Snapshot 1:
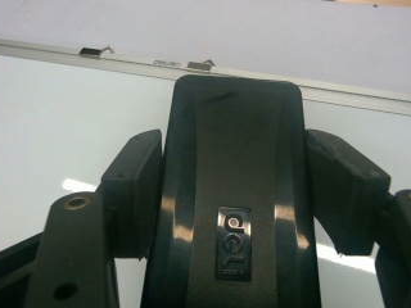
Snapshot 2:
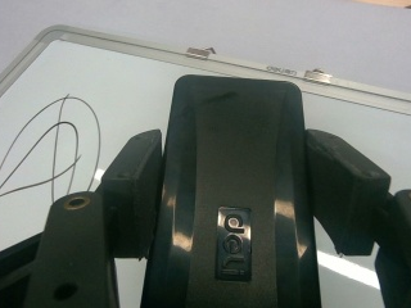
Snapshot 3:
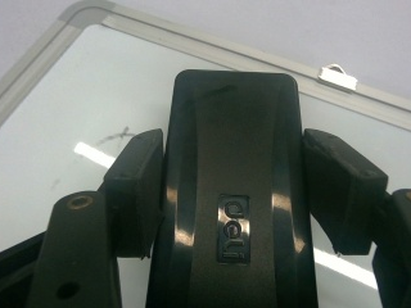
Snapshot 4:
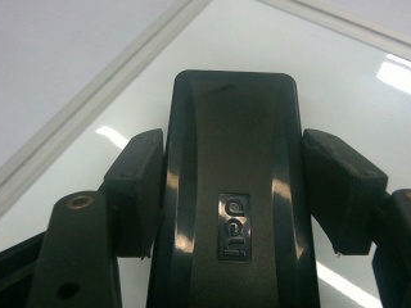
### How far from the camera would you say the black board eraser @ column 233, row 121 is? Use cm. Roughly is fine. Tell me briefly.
Roughly 10 centimeters.

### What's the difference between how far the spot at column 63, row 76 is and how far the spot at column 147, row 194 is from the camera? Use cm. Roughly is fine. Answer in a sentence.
I'd say 9 centimeters.

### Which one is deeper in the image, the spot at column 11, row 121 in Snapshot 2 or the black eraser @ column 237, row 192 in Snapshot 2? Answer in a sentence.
That's the spot at column 11, row 121 in Snapshot 2.

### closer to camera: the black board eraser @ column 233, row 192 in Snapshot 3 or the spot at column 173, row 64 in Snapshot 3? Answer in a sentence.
That would be the black board eraser @ column 233, row 192 in Snapshot 3.

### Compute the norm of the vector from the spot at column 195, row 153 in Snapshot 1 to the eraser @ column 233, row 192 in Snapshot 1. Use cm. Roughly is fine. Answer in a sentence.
It comes to 2 centimeters.

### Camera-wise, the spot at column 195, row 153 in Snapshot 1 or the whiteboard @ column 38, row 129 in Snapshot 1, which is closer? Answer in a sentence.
The spot at column 195, row 153 in Snapshot 1 is nearer.

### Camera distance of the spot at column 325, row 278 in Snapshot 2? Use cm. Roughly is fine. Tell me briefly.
Maybe 14 centimeters.

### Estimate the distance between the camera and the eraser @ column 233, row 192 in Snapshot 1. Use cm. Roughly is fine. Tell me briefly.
Looks like 8 centimeters.

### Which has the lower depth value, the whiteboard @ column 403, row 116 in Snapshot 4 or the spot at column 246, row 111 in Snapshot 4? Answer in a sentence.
That's the spot at column 246, row 111 in Snapshot 4.

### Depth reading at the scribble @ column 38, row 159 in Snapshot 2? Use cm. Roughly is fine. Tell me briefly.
20 centimeters, roughly.

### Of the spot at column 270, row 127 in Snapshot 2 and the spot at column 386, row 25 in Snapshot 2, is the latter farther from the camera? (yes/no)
yes

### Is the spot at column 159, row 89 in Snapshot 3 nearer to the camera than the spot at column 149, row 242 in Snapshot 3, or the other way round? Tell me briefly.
Going with the spot at column 149, row 242 in Snapshot 3.

